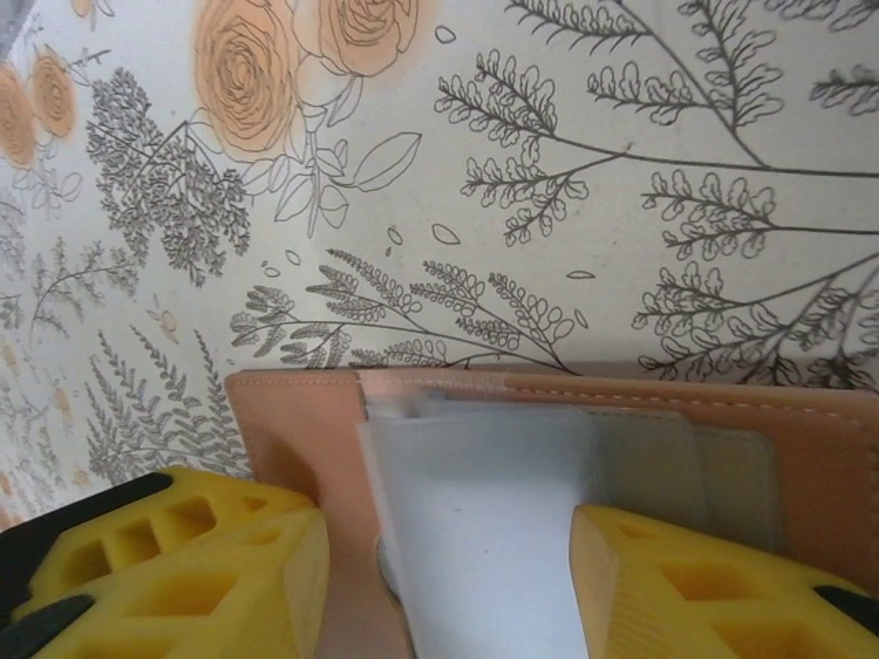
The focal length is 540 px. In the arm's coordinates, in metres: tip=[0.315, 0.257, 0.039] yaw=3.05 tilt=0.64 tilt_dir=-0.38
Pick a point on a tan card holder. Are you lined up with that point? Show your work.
Tan card holder: pixel (789, 472)
Where the gripper would land if lowered straight down: (510, 478)
Error right in the picture: about 0.047 m
Error up in the picture: about 0.016 m
Picture right, in the arm's axes = (cos(yaw), sin(yaw)) = (cos(3.05), sin(3.05)) = (-0.996, 0.091)
Picture up, in the arm's axes = (-sin(yaw), cos(yaw)) = (-0.091, -0.996)
Move = error right * picture right + error up * picture up = 0.047 * (-0.996, 0.091) + 0.016 * (-0.091, -0.996) = (-0.048, -0.012) m
Goal = tip + move = (0.315, 0.257) + (-0.048, -0.012) = (0.267, 0.245) m
Distance to move = sqrt((-0.048)^2 + (-0.012)^2) = 0.049 m
Lined up (within 0.02 m)? 0.049 >= 0.02, so no
